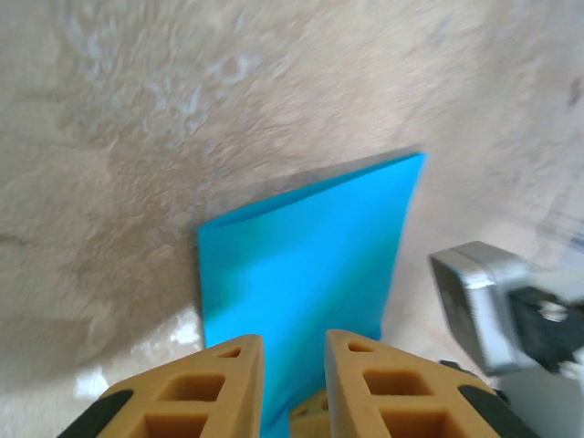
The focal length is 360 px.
Does pixel column 387, row 242 fall at a range of less than 0.3 m from the camera? Answer in JSON.
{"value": true}
So which is further, pixel column 362, row 327 or pixel column 23, row 219? Answer in JSON.
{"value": "pixel column 362, row 327"}
How far apart are pixel column 362, row 327 and pixel column 420, row 19 in real space, point to point (m)? Answer in JSON.
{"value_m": 0.13}
which is deeper pixel column 508, row 241 or pixel column 420, row 19
Answer in JSON.
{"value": "pixel column 508, row 241"}
Report the depth value at pixel column 456, row 297. I need it in m. Answer in JSON.
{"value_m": 0.14}
What distance is pixel column 552, row 424 from the camera at (m)? Answer in JSON.
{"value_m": 0.12}
Estimate, in the real 3D scene, the distance from pixel column 508, row 241 to pixel column 387, row 242. I need it in m. Answer in JSON.
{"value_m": 0.20}
